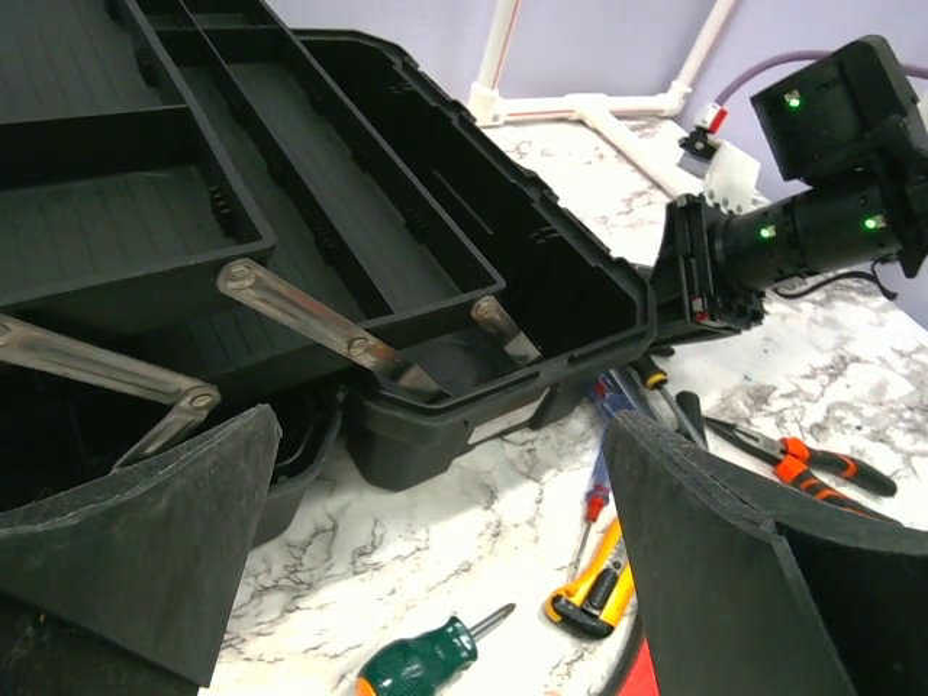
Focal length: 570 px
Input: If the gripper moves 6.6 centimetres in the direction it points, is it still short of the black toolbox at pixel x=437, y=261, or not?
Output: yes
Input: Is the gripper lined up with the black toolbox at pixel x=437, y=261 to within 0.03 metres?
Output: no
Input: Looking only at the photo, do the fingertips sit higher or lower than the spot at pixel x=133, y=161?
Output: lower
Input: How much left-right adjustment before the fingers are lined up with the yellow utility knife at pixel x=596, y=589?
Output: 8 centimetres right
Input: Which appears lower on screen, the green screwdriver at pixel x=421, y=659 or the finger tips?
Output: the green screwdriver at pixel x=421, y=659
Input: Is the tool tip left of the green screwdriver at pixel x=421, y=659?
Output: no
